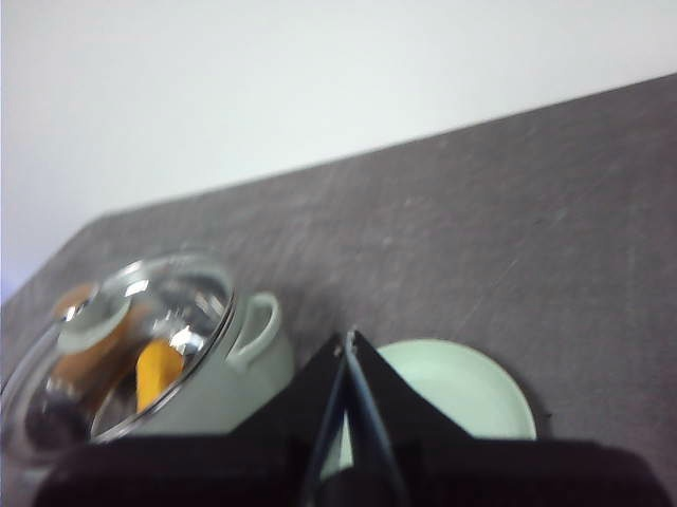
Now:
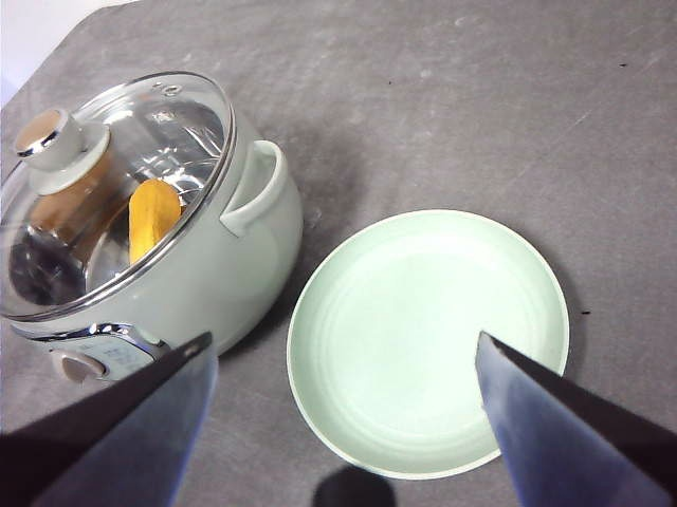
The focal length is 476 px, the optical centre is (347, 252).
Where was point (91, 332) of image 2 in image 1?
hidden
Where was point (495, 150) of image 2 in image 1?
[451, 292]
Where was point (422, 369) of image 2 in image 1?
hidden
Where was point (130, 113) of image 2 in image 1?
[146, 284]
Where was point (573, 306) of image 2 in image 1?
[537, 411]
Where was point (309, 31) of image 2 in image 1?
[289, 217]
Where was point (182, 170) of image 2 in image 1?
[185, 331]
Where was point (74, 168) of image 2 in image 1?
[98, 331]
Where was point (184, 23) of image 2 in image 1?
[181, 220]
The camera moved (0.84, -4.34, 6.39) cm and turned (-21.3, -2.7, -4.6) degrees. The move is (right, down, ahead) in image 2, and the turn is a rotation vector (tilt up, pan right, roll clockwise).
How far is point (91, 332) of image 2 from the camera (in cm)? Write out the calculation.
Same point in image 1: hidden, so can't triangulate
Estimated depth ≈ 31.7 cm
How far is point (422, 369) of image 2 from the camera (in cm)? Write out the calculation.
Same point in image 1: hidden, so can't triangulate
Estimated depth ≈ 34.2 cm
